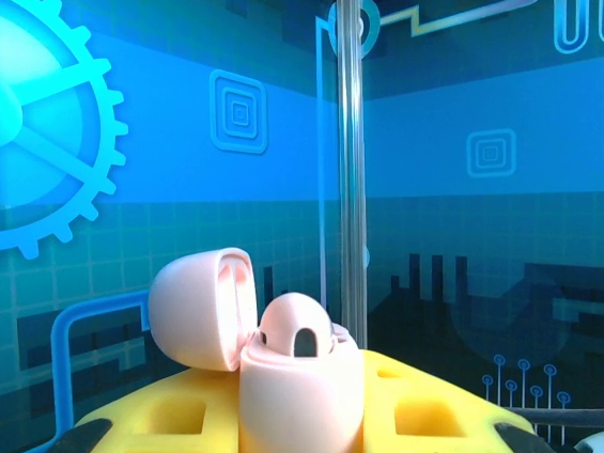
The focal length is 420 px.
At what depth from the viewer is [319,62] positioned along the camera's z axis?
0.775 meters

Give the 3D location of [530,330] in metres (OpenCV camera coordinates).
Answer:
(0.365, 0.166, 0.665)

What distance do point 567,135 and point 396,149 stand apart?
27.4 centimetres

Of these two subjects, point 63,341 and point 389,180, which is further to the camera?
point 389,180

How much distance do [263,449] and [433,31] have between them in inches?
31.45

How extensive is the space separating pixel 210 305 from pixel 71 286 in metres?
0.435

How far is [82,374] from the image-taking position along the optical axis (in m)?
0.446

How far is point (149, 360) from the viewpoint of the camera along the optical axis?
1.673 feet

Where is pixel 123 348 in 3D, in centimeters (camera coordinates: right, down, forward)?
(-21.0, 14.4, 48.4)

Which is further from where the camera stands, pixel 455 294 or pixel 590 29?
pixel 455 294

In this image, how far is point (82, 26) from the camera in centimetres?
44.5

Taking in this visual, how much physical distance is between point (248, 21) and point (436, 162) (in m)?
0.394

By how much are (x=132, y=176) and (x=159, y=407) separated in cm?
47.0

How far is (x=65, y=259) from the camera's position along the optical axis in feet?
1.420

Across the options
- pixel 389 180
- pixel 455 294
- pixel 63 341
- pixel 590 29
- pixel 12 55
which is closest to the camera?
pixel 12 55

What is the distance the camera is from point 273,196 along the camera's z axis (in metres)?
0.684

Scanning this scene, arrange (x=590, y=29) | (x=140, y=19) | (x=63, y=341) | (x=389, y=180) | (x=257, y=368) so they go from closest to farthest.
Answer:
(x=257, y=368) < (x=63, y=341) < (x=140, y=19) < (x=590, y=29) < (x=389, y=180)

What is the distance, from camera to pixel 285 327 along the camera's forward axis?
6.5 cm

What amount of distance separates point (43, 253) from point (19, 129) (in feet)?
0.409

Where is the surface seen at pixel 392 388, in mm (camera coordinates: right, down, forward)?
(15, 28, 71)

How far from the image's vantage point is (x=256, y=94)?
2.135 feet

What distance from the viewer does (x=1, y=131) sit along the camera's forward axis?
387 mm

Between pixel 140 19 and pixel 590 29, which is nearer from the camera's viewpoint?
pixel 140 19
